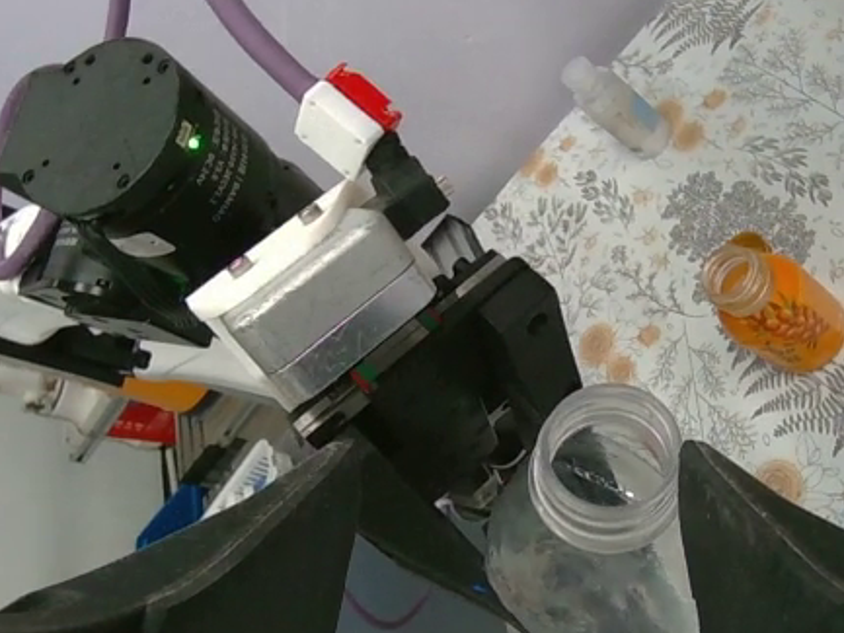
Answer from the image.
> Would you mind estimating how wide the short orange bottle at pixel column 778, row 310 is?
6.0 cm.
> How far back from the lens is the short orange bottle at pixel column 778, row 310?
47.2 cm.
